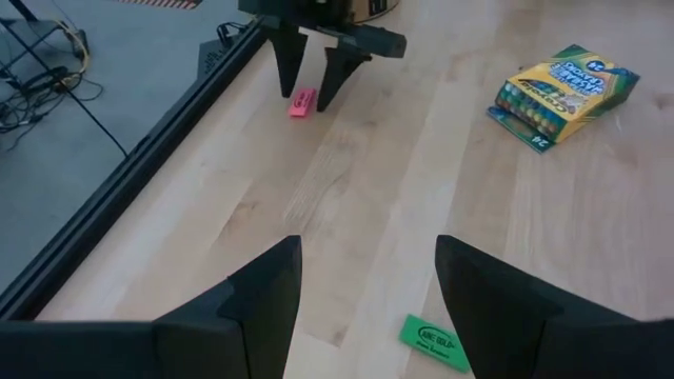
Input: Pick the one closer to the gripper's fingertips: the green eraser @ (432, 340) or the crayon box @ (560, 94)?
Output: the green eraser
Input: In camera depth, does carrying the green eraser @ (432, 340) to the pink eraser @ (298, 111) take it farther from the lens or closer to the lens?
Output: farther
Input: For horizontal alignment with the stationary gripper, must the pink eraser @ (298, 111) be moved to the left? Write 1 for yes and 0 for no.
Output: 0
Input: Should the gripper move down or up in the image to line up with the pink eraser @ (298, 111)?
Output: up
